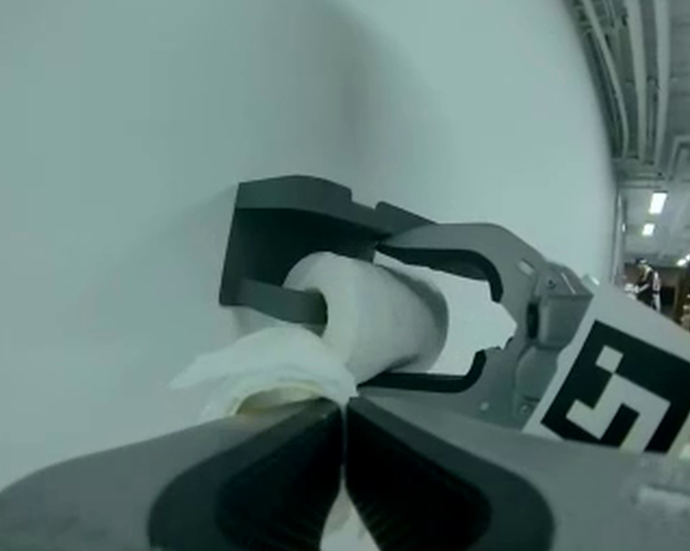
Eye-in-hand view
Question: How far is the spot at (129, 350) located from the spot at (324, 120)? In meters, please.
Answer: 0.250

Question: How far is the spot at (259, 142) located from the spot at (246, 315)? In meters, please.
Answer: 0.143

Question: How far is the spot at (46, 337) located from the spot at (144, 237)? In meters, please.
Answer: 0.092

Question: Where along the depth axis is the spot at (246, 315), counting from the camera? In meters, please.
Answer: 0.264

Question: Which is farther from the spot the photo was taken from, the spot at (259, 142) or the spot at (324, 120)?
Answer: spot at (324, 120)

Question: Determine whether the spot at (46, 337) is positioned at a distance of less than 0.1 m from the camera. True or false?
Answer: false

Question: I want to know how far the spot at (144, 237) is from the camera. In meters, please.
Answer: 0.197

